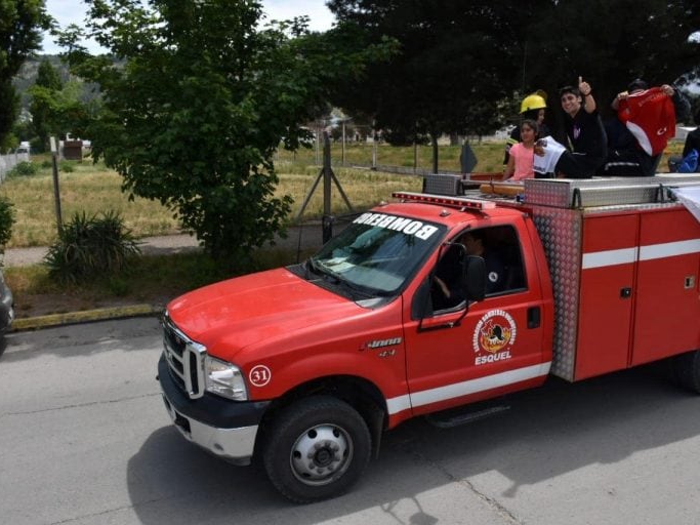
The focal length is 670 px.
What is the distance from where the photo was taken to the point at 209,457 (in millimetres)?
4911

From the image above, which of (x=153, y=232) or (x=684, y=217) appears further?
(x=153, y=232)

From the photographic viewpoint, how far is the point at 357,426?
4246mm

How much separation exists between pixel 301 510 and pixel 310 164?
1450 inches

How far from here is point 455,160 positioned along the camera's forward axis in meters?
39.4

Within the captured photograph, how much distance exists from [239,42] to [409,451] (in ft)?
21.5

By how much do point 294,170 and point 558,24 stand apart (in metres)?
23.8

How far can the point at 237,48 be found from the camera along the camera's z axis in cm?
942

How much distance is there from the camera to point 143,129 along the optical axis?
8.86 meters

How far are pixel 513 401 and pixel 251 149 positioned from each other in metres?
4.83

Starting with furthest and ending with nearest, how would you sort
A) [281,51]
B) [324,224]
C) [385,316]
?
[281,51] → [324,224] → [385,316]

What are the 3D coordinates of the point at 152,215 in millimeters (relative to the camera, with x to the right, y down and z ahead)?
(-5088, -1200, 17356)

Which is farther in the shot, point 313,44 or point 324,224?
point 313,44

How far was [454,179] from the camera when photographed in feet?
19.6

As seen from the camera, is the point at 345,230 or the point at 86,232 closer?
the point at 345,230

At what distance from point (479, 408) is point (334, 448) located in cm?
136

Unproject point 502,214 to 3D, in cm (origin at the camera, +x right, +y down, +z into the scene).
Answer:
(112, -35, 494)

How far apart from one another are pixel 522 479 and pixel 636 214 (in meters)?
2.18

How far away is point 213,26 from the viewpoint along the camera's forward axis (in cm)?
883

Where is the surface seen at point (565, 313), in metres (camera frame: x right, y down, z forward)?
(1.59, 0.37, 4.95)

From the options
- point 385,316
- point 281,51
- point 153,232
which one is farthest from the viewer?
point 153,232

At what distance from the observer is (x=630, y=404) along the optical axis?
5.82 meters

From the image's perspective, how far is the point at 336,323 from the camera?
4.16 m
